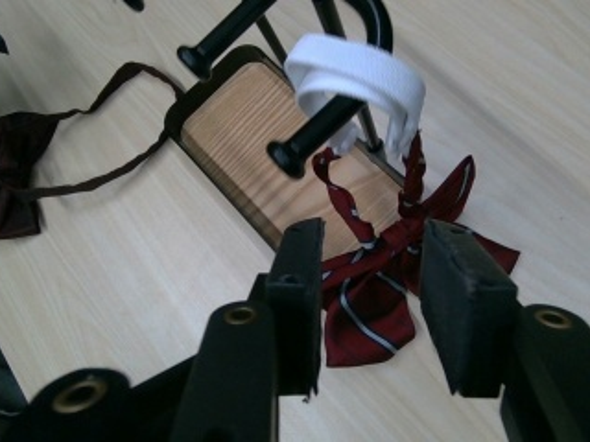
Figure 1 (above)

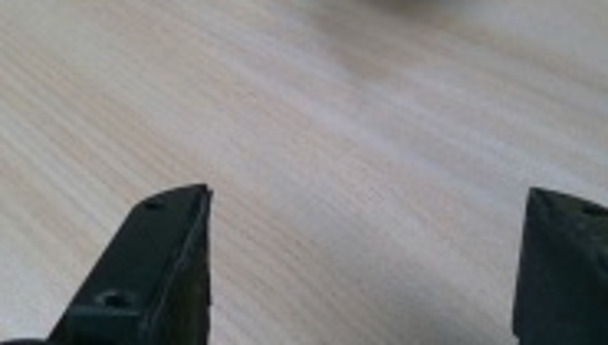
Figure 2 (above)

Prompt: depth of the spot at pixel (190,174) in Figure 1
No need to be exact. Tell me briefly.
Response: It's roughly 0.34 m from the lens.

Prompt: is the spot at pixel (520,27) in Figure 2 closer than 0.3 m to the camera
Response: yep

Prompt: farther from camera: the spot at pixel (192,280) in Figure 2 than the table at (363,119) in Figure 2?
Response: nope

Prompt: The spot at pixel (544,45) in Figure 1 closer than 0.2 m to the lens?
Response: nope

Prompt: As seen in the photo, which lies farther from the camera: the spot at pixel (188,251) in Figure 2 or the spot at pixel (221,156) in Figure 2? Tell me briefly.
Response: The spot at pixel (221,156) in Figure 2, I'd say.

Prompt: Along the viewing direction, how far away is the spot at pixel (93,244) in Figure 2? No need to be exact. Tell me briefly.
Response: Approximately 0.16 m.

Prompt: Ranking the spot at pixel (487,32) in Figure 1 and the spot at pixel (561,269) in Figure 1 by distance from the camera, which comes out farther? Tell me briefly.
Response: I think the spot at pixel (487,32) in Figure 1.

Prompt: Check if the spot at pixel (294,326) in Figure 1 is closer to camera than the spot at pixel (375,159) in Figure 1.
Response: yep

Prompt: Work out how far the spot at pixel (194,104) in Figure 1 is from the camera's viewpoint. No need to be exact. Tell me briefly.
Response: It's about 0.34 m away.

